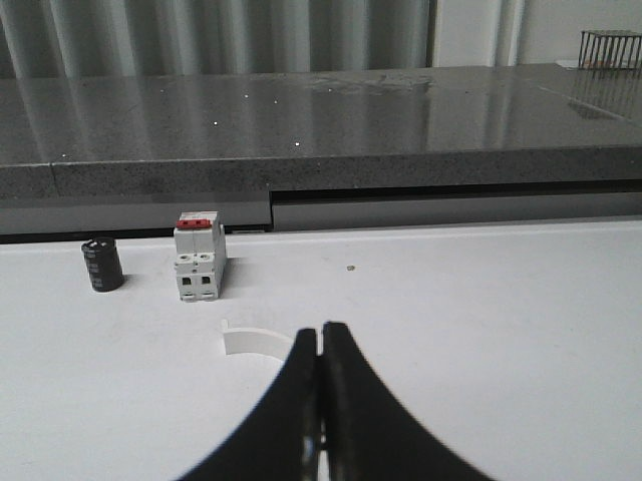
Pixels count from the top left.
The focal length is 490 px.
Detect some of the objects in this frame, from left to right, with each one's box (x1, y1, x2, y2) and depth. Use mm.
black cylinder: [81, 237, 124, 293]; 465 mm
white curved plastic piece: [222, 320, 293, 361]; 396 mm
black wire rack: [578, 30, 642, 70]; 1059 mm

